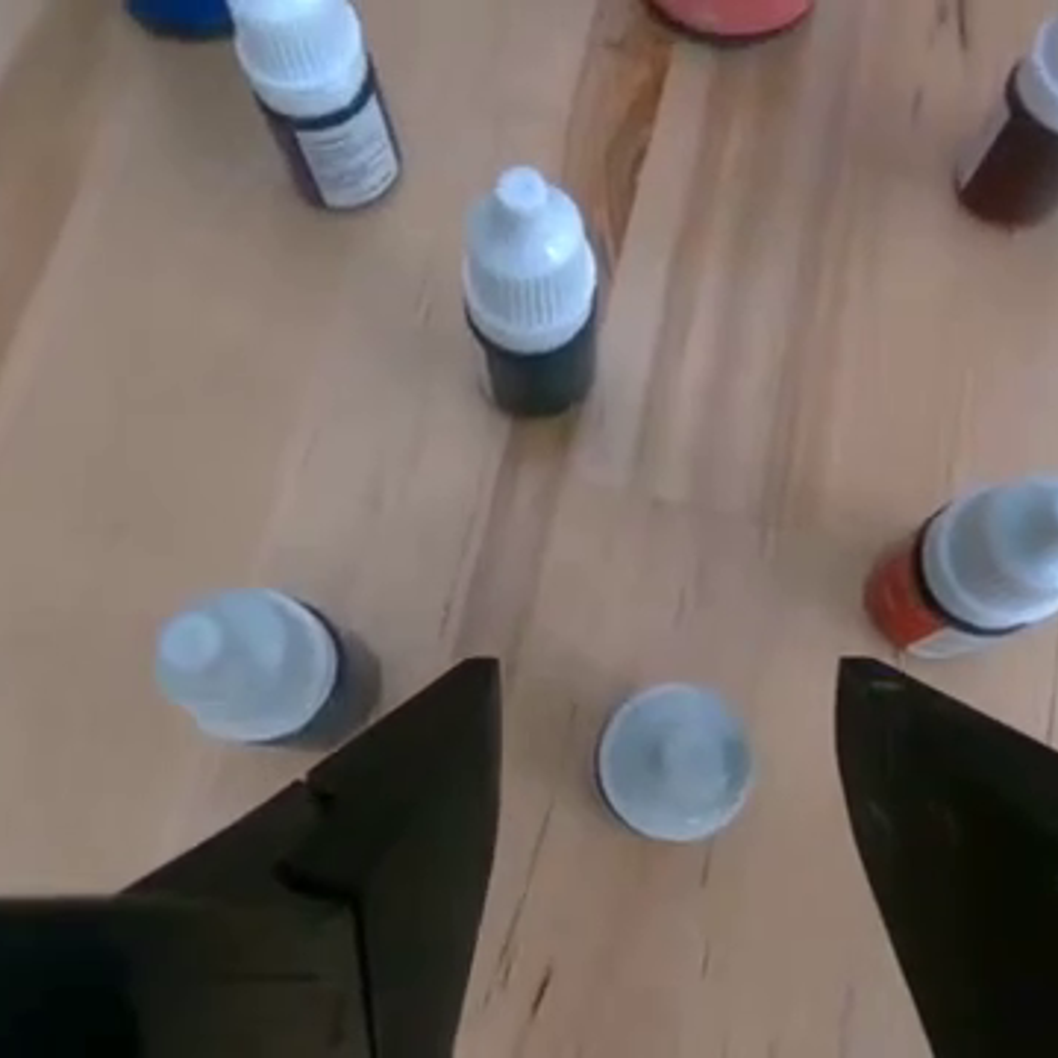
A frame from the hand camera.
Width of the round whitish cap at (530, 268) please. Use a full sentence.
The round whitish cap at (530, 268) measures 0.6 in across.
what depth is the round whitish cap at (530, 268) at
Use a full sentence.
From the viewpoint of this photo, the round whitish cap at (530, 268) is 4.6 in away.
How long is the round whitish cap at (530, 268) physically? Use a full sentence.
A ruler laid along the round whitish cap at (530, 268) would read about 1.0 in.
